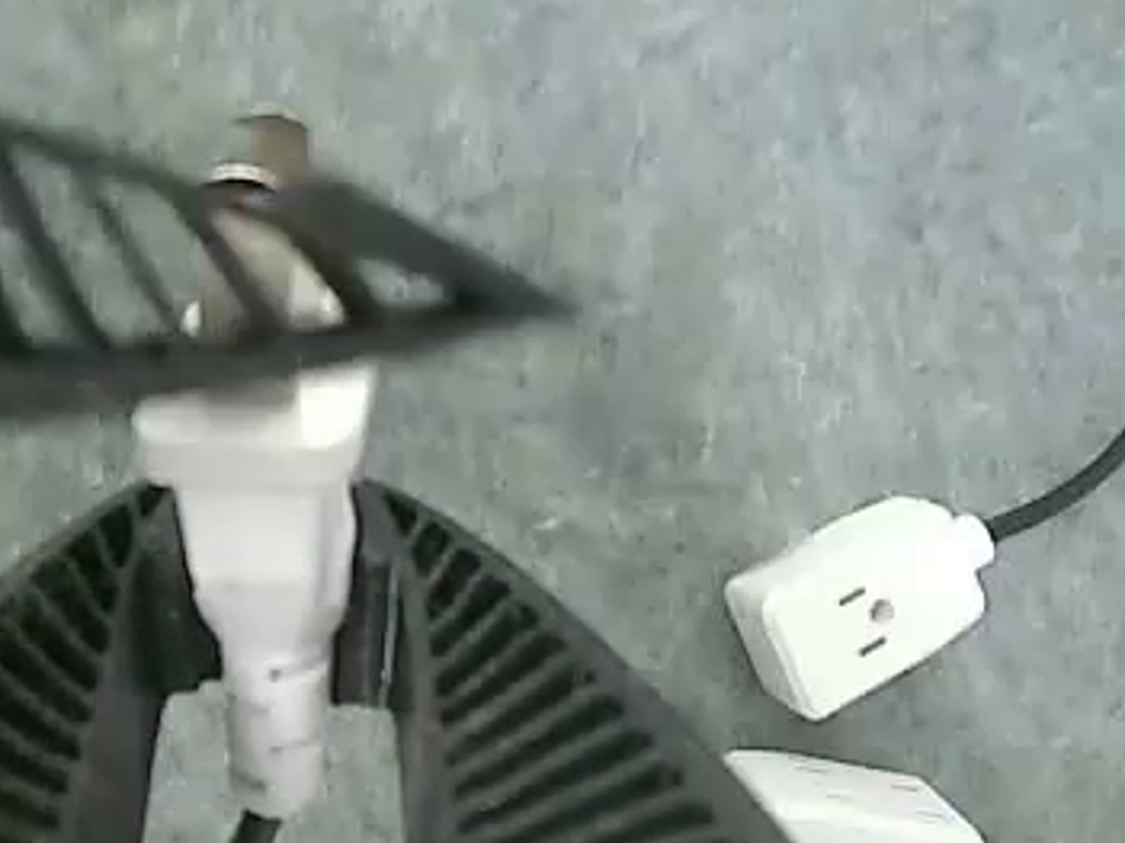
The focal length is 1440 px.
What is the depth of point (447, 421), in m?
0.312
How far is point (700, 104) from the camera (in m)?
0.334
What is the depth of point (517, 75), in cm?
32.5
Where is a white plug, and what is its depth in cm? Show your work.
Position in the image: (834, 620)
Endpoints: (751, 663), (986, 531)
Apparent size = √((986 − 751)² + (663 − 531)²) = 270 px
Physical size ≈ 6.0 cm
Distance from the camera = focal length × physical size / apparent size = 1440 × 6.0 / 270 = 32.0 cm
